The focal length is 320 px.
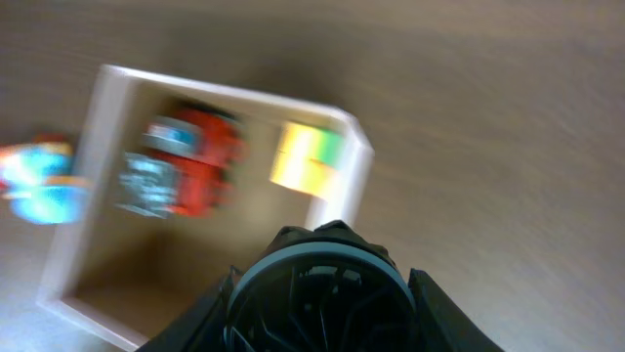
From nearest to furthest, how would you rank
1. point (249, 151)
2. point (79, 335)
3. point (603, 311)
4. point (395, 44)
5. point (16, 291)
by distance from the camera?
1. point (603, 311)
2. point (395, 44)
3. point (249, 151)
4. point (79, 335)
5. point (16, 291)

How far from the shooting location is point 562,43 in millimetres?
249

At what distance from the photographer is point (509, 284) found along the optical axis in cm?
24.2

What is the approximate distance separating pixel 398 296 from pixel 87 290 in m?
0.288

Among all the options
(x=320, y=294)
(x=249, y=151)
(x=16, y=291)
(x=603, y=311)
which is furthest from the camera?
(x=16, y=291)

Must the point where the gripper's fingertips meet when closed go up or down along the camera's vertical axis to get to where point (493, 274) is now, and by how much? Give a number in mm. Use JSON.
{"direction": "down", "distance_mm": 43}

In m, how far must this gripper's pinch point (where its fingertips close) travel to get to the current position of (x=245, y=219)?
0.225

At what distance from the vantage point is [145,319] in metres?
0.259

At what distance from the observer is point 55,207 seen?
0.343 m

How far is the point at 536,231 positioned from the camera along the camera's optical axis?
0.789 feet

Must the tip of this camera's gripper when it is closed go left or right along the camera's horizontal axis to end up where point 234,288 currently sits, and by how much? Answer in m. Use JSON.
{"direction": "left", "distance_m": 0.019}

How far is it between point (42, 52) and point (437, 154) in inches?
20.65

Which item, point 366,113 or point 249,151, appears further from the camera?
point 249,151

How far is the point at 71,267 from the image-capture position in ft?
0.815

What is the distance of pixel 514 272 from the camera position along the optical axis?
24.2 cm

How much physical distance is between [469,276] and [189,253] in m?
0.261

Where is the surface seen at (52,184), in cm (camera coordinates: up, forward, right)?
(-1.1, 34.8, -28.6)

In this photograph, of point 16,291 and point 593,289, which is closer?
point 593,289

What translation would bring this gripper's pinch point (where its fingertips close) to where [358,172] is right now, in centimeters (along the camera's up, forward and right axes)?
(3.7, 19.1, 4.4)

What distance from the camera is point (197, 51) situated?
355mm

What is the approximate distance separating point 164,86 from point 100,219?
0.122m

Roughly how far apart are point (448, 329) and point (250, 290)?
1.77 inches

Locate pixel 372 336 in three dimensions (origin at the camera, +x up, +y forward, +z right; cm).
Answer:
(-4.0, 7.8, 1.6)

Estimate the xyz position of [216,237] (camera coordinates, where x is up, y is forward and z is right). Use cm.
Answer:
(-6.3, 31.8, -9.4)

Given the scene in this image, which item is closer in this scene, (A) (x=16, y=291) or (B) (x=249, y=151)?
(B) (x=249, y=151)

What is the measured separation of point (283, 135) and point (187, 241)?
148 millimetres

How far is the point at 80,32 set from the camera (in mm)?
414
